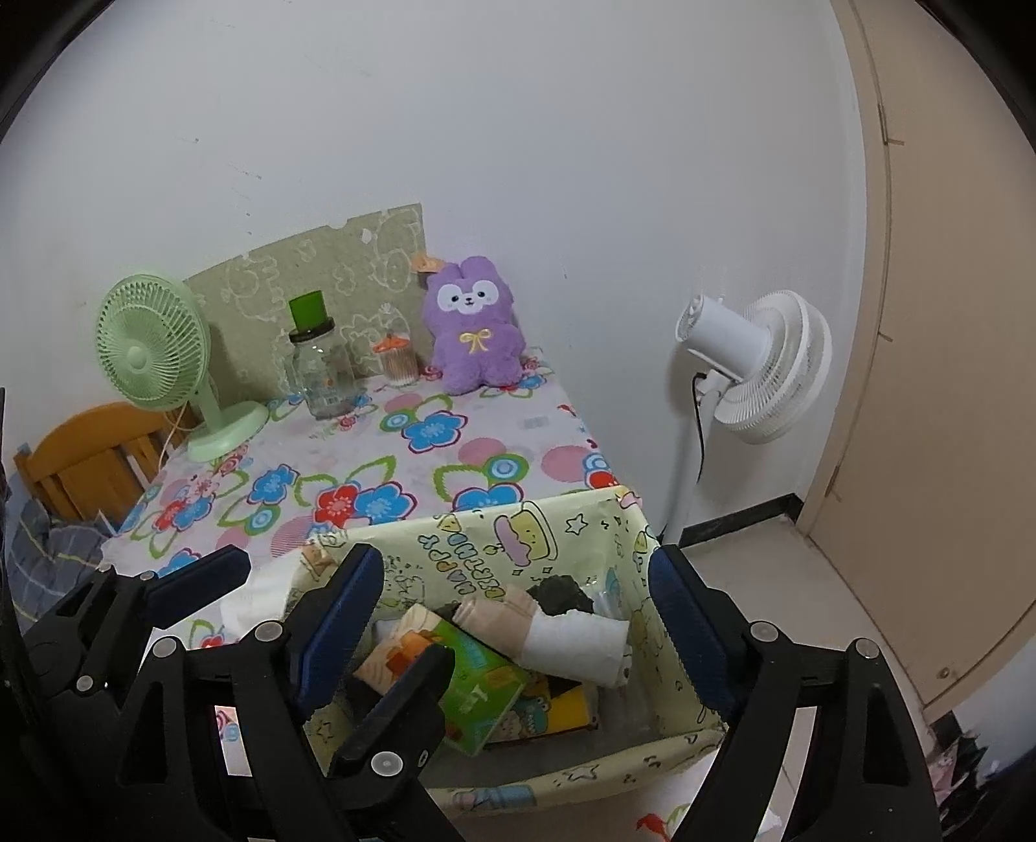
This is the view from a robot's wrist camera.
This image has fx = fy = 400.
To bring the purple plush bunny horizontally closer to the white floor fan, is moving it rightward in the image the wrong way?
=> no
After mirroring the image horizontally, which of the two has the smaller x coordinate, the white floor fan or the purple plush bunny?
=> the white floor fan
